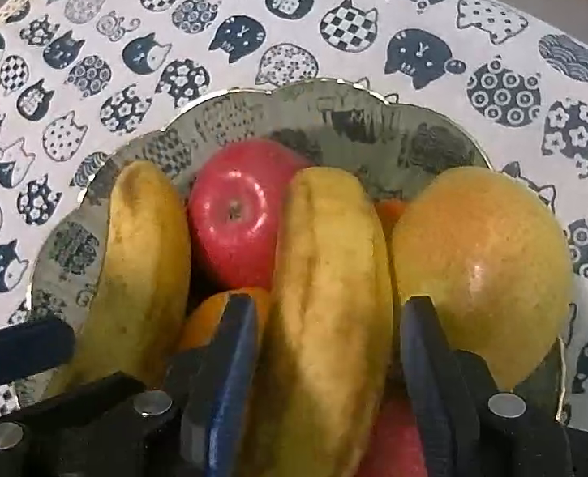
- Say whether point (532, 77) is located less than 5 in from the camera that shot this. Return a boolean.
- False
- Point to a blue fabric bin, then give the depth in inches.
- No blue fabric bin in this image
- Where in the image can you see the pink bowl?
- Not in view
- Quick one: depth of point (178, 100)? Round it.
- 12 in
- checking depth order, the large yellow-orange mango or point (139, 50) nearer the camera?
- The large yellow-orange mango
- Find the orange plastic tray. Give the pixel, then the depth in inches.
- No orange plastic tray in this image
